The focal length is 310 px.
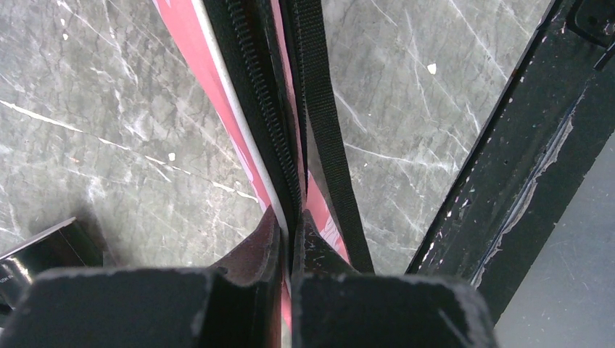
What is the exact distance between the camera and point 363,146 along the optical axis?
29.0 cm

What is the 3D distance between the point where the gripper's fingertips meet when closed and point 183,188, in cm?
17.0

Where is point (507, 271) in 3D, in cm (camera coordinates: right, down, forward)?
(21.5, 10.2, 33.2)

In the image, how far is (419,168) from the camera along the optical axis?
0.301m

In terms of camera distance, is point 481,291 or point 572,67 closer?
point 572,67

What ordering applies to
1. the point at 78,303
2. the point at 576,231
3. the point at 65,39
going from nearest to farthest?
the point at 78,303 < the point at 65,39 < the point at 576,231

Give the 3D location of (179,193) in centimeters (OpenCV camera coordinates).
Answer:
(-11.6, 1.6, 28.4)

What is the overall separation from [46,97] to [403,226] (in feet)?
1.105

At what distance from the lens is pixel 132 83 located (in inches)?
10.18

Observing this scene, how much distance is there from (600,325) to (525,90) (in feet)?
0.986

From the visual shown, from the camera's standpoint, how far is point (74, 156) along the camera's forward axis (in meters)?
0.267

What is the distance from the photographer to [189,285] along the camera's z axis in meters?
0.033

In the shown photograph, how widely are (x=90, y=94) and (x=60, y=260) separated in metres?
0.134

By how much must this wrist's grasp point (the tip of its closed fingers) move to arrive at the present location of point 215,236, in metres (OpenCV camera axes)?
(-0.080, 0.040, 0.147)

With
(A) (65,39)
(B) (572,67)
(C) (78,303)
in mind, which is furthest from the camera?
(B) (572,67)

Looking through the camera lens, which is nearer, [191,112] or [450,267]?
[191,112]

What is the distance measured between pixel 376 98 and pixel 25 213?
1.079 feet

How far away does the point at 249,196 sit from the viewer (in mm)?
291

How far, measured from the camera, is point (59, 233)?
23.6cm

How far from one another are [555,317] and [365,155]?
0.982 feet

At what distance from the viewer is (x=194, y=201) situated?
287 mm

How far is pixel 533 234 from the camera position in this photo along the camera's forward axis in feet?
1.066

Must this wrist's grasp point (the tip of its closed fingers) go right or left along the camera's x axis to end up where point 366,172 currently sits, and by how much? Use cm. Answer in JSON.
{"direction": "right", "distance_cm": 6.3}

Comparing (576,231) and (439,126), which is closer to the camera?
(439,126)

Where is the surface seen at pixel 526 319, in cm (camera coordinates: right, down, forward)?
(24.9, 16.3, 35.1)

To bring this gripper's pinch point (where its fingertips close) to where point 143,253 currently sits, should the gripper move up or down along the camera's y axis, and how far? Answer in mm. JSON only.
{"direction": "down", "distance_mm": 56}

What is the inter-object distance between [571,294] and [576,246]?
0.059 meters
